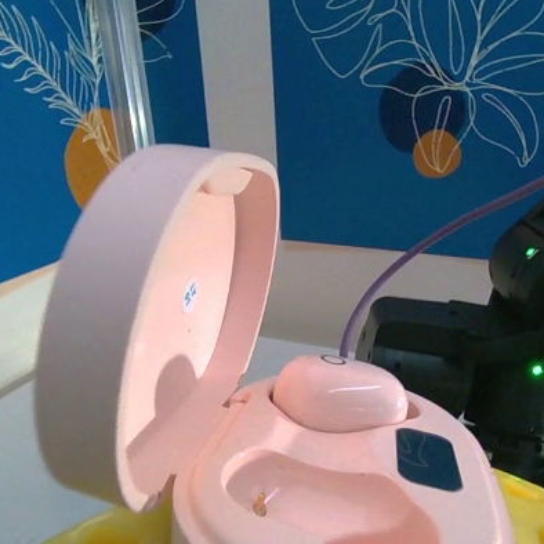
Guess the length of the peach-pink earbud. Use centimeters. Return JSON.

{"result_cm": 2.5}

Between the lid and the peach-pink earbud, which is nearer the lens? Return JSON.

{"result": "lid"}

